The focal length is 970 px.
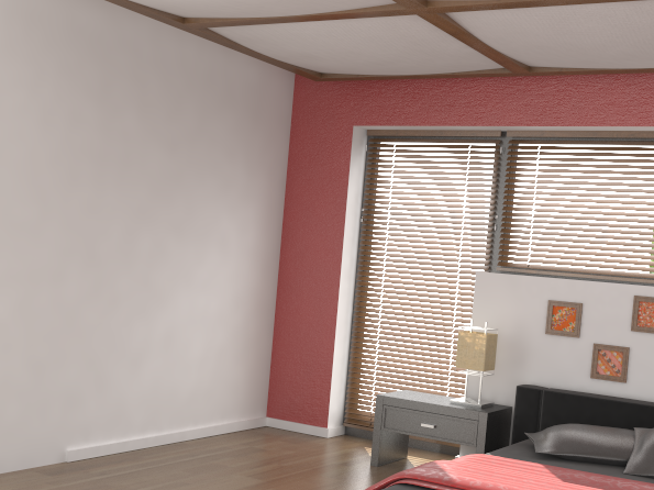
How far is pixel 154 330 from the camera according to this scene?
570 centimetres

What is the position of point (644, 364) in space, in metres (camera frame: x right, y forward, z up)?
(1.76, 5.40, -0.66)

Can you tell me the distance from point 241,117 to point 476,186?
62.0 inches

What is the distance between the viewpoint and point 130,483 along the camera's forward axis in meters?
4.79

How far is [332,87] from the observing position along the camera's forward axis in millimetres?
6653

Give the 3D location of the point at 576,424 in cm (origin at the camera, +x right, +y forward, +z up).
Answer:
(128, 497, -92)

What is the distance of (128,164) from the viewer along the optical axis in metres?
5.43

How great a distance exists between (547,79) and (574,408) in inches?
77.0

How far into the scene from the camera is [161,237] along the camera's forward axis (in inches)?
225

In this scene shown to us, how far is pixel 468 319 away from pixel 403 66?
5.65 feet

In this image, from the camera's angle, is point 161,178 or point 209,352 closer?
point 161,178

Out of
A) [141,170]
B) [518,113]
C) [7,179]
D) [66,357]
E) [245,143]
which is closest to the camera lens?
[7,179]

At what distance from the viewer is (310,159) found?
671 centimetres

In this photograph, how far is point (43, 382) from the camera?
196 inches

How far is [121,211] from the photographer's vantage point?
17.7ft

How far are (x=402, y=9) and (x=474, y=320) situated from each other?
2.17 m

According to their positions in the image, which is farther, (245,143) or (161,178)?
(245,143)

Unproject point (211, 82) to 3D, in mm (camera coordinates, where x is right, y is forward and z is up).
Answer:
(-710, 6022, 995)

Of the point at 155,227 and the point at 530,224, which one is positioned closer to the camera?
the point at 155,227

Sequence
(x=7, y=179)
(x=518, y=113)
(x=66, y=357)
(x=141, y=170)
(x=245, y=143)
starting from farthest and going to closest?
(x=245, y=143) > (x=518, y=113) > (x=141, y=170) > (x=66, y=357) > (x=7, y=179)

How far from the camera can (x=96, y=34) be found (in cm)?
516

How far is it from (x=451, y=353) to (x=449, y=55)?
2.03m

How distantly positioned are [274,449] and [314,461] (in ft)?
1.18
